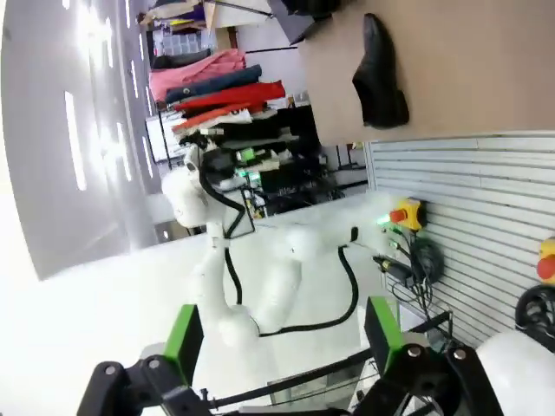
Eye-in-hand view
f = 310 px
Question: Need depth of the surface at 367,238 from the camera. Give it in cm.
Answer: 97.1 centimeters, roughly.

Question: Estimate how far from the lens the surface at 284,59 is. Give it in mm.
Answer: I'd say 3738 millimeters.

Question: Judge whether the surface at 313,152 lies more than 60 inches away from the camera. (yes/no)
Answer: yes

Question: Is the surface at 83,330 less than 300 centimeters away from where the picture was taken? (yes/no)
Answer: yes

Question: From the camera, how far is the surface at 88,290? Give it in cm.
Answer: The camera is 135.2 centimeters from the surface at 88,290.

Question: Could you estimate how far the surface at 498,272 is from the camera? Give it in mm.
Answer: It's roughly 610 millimeters from the lens.

